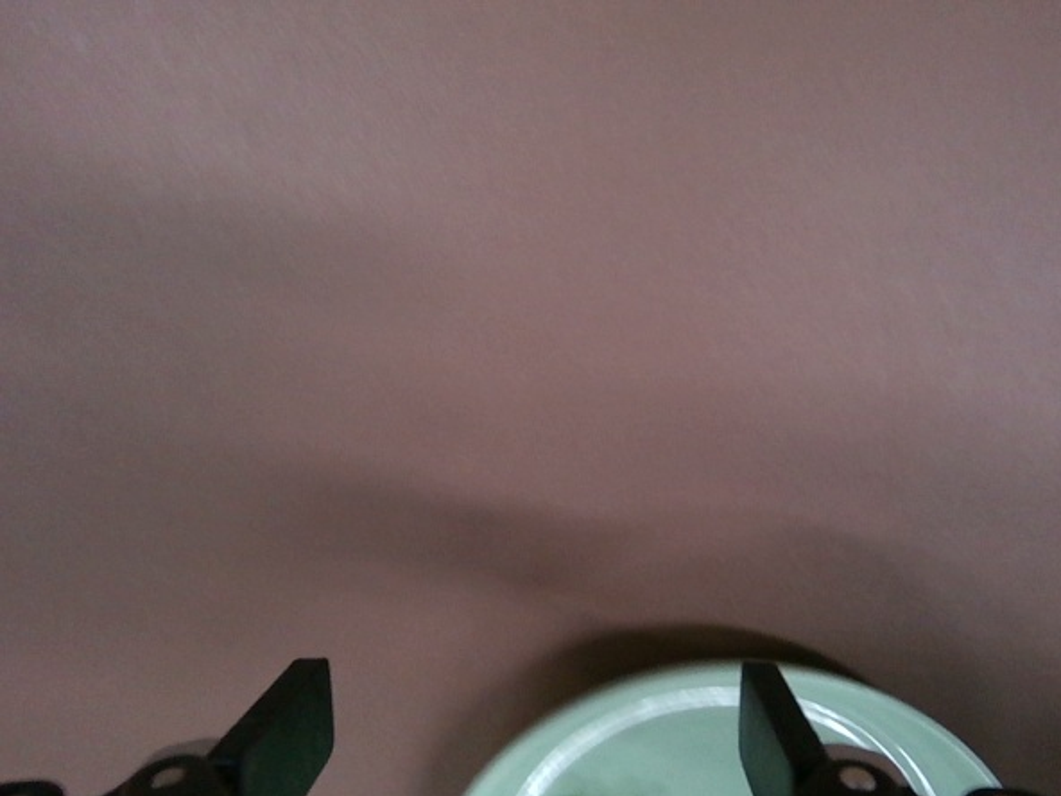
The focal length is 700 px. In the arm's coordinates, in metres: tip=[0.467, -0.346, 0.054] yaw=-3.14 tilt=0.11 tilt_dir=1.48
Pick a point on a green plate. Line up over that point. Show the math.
Green plate: pixel (680, 728)
Going straight down, the gripper lands at: (549, 591)
Gap right in the image ≈ 0.042 m
Gap up in the image ≈ -0.048 m
Image right, in the arm's axes = (cos(yaw), sin(yaw)) = (cos(-3.14), sin(-3.14)) = (-1.000, -0.002)
Image up, in the arm's axes = (-sin(yaw), cos(yaw)) = (0.002, -1.000)
Move = gap right · image right + gap up · image up = 0.042 · (-1.000, -0.002) + (-0.048) · (0.002, -1.000) = (-0.042, 0.048) m
Target = tip + move = (0.467, -0.346) + (-0.042, 0.048) = (0.425, -0.298) m
Length of the move = √((-0.042)² + 0.048²) = 0.064 m
Lined up already (within 0.02 m)? 0.064 ≥ 0.02, so no
